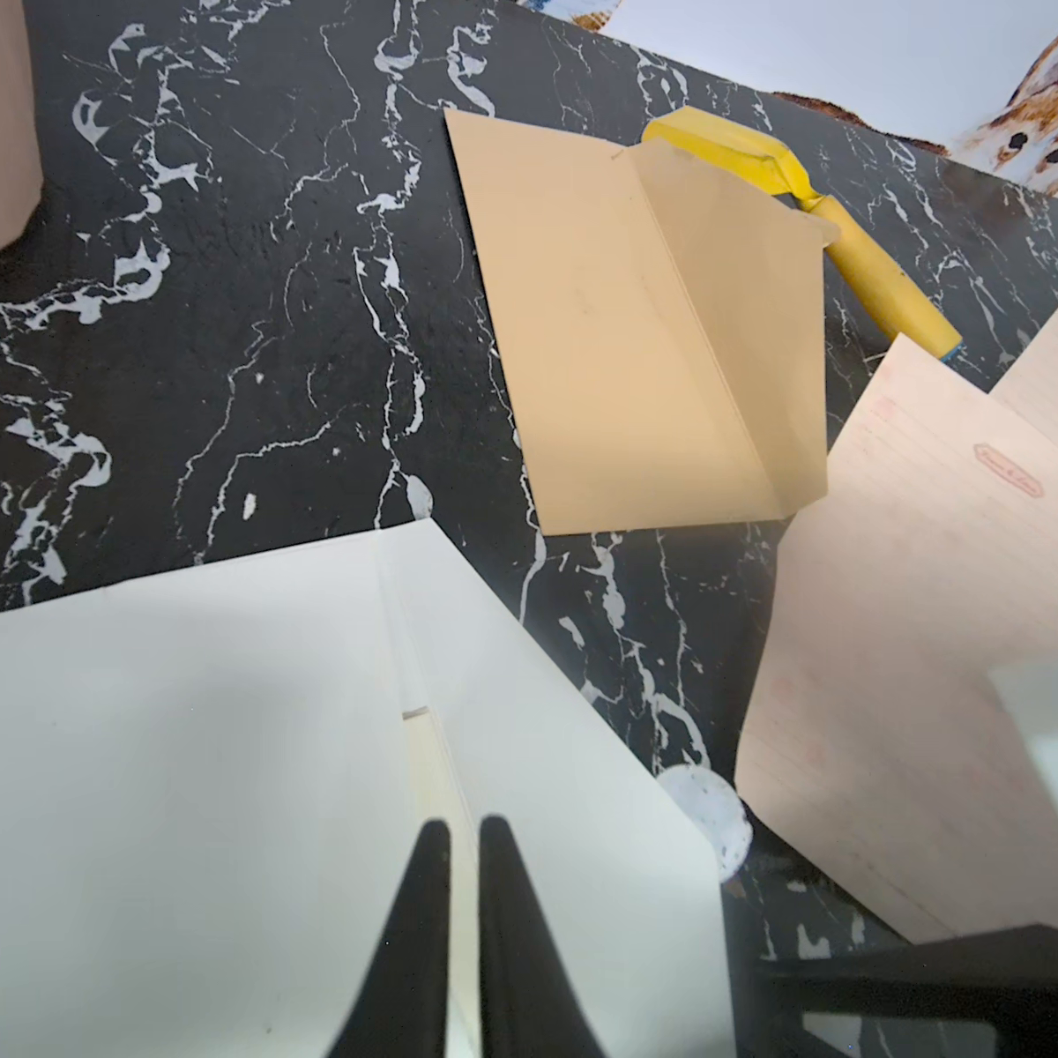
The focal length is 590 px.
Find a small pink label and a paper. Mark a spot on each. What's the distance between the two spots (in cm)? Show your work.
Small pink label: at (995, 460), depth: about 25.1 cm
Paper: at (649, 270), depth: about 28.8 cm
Gap across the image: about 16.4 cm
Depth gap = 28.8 - 25.1 = 3.7 cm
Distance = sqrt(gap across the image^2 + depth gap^2) = sqrt(16.4^2 + 3.7^2) = 16.8 cm
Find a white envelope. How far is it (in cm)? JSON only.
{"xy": [197, 806], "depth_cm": 14.3}
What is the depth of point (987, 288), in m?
0.389
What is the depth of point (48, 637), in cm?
14.7
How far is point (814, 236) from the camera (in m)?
0.259
